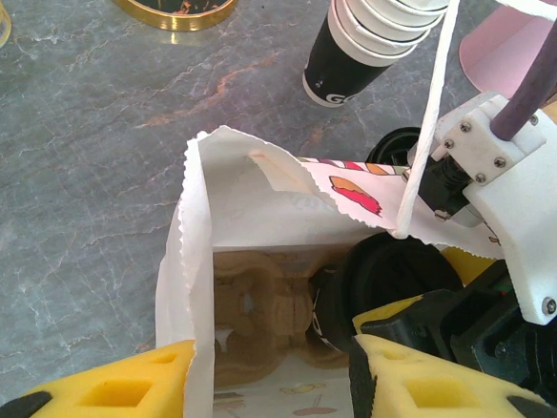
Prompt: Compare the depth of the spot at <455, 365> and the spot at <508, 179>; which is closer to the camera?
Response: The spot at <455, 365> and the spot at <508, 179> differ in depth, and the closer of them is the spot at <455, 365>.

Prompt: How far would I have to move to get from the spot at <315, 25> to the spot at <455, 365> in a straight line?
Response: In the real scene, the spot at <315, 25> and the spot at <455, 365> are separated by 17.9 inches, point to point.

Prompt: How much distance separates the camera from the spot at <315, 25>?
Response: The depth of the spot at <315, 25> is 17.8 inches.

Prompt: Which is closer: the spot at <367, 369>, the spot at <75, 94>?
Response: Between the spot at <75, 94> and the spot at <367, 369>, the nearer to the camera turns out to be the spot at <367, 369>.

Prompt: Would the spot at <206, 347> be farther from the viewpoint than the spot at <521, 57>?
Response: No.

Prompt: Give me the direct distance from the spot at <75, 94> to the spot at <206, 347>.
Response: As the crow flies, the spot at <75, 94> to the spot at <206, 347> is 13.3 inches.

Prompt: How much is the distance from the spot at <367, 369> to the spot at <508, 179>?
Response: The straight-line distance between the spot at <367, 369> and the spot at <508, 179> is 3.5 inches.

